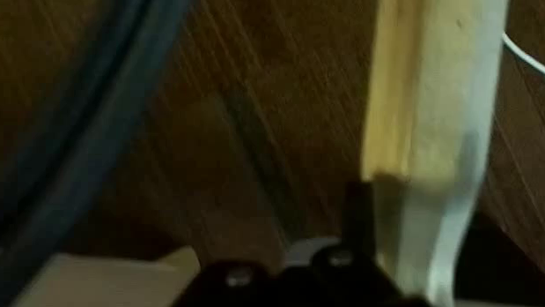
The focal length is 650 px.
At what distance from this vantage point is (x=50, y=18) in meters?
1.09

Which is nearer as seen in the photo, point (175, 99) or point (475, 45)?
point (475, 45)

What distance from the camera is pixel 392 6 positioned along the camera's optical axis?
17.5 cm

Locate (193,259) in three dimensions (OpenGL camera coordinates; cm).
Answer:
(-12.5, -17.2, -107.6)

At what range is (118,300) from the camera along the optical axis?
1.301 ft

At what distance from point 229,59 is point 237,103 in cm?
7.2

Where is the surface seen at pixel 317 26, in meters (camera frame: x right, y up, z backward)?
(0.073, 0.203, -1.032)

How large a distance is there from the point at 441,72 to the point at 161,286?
0.992ft

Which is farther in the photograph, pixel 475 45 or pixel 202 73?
pixel 202 73

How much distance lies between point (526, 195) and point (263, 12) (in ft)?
1.69

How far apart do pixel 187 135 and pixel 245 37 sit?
0.602 feet

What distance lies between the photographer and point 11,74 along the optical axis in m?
1.11

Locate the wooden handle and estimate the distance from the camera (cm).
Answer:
[439,66], 16.7 cm

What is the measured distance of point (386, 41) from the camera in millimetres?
177

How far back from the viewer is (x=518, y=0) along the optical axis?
38.64 inches

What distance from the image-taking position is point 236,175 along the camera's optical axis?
1068mm

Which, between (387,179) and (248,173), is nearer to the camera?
(387,179)

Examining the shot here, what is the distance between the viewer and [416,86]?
17.0 cm
